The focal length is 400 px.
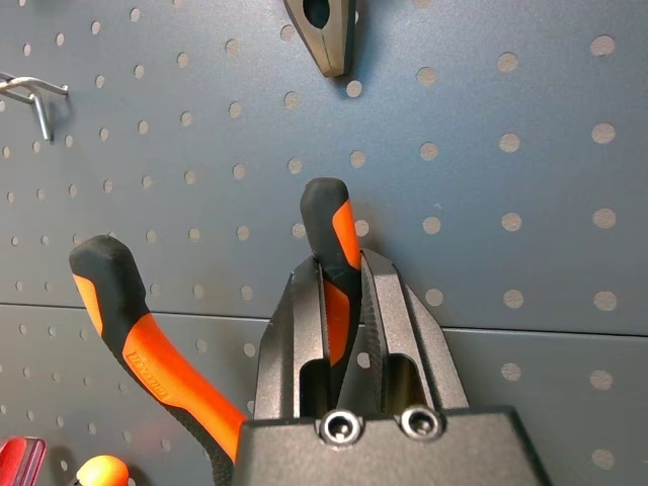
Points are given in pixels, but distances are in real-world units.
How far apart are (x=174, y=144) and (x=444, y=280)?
0.146 m

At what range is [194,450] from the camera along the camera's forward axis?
0.198 m

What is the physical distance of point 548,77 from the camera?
0.137 metres

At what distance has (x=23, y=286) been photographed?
24.5 cm

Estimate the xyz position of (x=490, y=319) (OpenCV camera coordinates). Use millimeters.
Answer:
(62, 28, 143)

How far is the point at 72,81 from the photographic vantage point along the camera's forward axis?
0.765ft

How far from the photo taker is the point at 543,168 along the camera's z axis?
0.137 m

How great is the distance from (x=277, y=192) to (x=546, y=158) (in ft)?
0.344

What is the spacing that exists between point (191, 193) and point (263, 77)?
65 mm

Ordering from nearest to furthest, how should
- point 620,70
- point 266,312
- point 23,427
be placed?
1. point 620,70
2. point 266,312
3. point 23,427

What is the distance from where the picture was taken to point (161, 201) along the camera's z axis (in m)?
0.203

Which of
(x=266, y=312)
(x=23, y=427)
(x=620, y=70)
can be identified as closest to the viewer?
(x=620, y=70)

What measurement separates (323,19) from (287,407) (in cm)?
14.6

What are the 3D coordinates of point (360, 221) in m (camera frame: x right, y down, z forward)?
(0.017, -0.008, 0.164)

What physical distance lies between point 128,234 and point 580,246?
0.670 feet

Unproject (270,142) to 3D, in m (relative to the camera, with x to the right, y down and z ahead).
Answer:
(-0.022, -0.045, 0.181)

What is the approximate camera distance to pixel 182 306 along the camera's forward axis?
198mm

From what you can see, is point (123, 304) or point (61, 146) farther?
point (61, 146)

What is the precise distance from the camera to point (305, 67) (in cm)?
17.7

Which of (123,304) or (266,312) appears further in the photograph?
(266,312)

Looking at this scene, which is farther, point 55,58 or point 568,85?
point 55,58

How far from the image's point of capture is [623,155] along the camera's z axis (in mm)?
128

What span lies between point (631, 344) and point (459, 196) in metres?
0.072
